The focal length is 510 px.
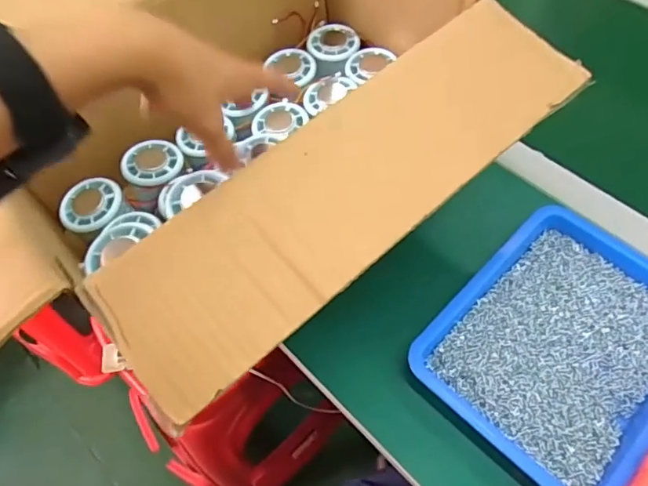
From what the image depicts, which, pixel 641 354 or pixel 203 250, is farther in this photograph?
pixel 641 354

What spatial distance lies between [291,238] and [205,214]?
0.178ft

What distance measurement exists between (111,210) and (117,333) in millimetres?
206

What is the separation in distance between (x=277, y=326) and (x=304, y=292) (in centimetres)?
2.5

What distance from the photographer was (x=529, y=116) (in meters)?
0.357

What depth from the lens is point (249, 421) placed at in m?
0.777

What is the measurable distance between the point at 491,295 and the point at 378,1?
306 mm

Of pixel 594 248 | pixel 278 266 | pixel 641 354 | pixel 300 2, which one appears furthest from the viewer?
pixel 300 2

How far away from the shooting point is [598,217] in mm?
523

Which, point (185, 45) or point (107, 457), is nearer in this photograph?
point (185, 45)

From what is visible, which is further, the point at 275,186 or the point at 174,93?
the point at 275,186

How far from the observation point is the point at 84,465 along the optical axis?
1.159m

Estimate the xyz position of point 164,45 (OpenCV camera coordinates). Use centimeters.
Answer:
(-8.5, -10.6, 27.1)

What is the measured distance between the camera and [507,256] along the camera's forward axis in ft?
1.523

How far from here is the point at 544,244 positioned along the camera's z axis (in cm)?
47.5

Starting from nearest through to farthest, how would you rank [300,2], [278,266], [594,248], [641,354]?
[278,266], [641,354], [594,248], [300,2]

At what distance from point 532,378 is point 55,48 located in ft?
1.294

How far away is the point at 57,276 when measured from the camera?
299 millimetres

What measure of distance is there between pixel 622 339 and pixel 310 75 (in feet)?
1.265

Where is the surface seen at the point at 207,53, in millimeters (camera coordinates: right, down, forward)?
(-68, -111, 297)

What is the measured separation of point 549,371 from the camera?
16.26 inches

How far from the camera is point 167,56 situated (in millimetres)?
273

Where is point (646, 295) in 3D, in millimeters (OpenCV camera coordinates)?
(281, 45, 441)
